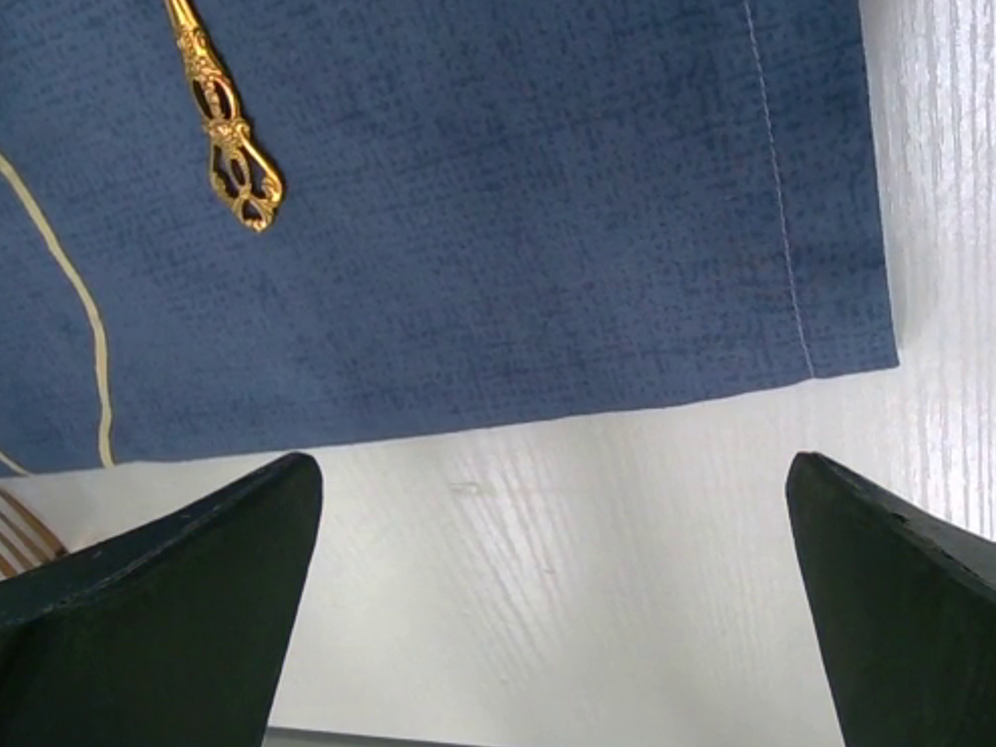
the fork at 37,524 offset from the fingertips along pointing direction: 8.2 cm
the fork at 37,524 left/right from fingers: Left by 22.6 cm
